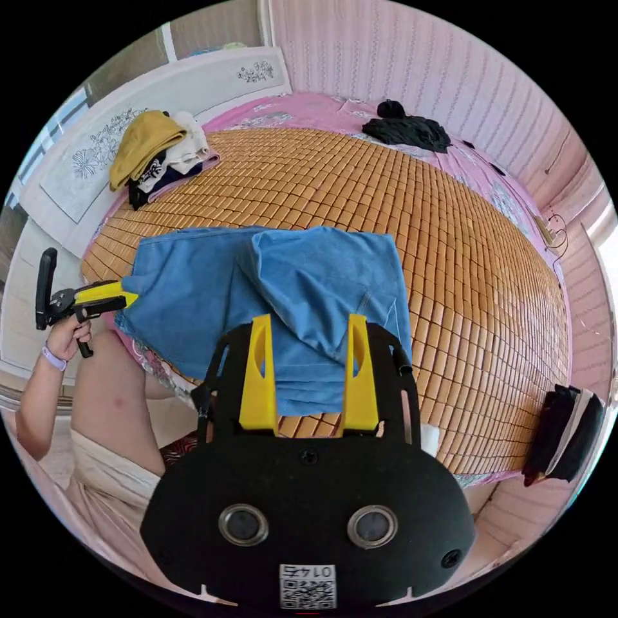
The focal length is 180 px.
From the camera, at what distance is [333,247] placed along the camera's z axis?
28.0 cm

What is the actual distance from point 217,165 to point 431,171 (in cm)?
68.6

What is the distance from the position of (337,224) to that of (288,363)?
26.1 centimetres

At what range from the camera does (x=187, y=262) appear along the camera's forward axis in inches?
10.49

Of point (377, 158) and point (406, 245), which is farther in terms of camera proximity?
point (377, 158)

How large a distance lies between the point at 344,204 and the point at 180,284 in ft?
1.15

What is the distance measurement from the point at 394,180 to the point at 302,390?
525 millimetres

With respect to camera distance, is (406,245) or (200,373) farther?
(406,245)

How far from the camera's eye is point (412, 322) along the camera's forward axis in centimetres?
26.0

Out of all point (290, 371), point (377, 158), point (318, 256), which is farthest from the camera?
point (377, 158)

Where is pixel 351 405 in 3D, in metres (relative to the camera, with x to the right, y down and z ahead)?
(0.016, 0.035, 0.063)

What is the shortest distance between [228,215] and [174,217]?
0.538ft

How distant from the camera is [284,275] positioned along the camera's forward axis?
0.850 feet

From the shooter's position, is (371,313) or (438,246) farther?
(438,246)

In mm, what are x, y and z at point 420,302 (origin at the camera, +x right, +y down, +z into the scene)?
(185, -21, 269)

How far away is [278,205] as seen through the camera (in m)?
0.33

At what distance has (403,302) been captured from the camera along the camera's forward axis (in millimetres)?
259

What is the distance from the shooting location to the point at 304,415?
212mm

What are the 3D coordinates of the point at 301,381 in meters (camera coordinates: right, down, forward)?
(-0.010, 0.084, 0.219)

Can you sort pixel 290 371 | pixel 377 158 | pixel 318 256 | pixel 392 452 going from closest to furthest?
1. pixel 392 452
2. pixel 290 371
3. pixel 318 256
4. pixel 377 158

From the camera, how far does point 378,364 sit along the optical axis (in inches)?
3.06

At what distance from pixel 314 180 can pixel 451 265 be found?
1.164 ft

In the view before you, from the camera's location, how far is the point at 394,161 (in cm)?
40.4
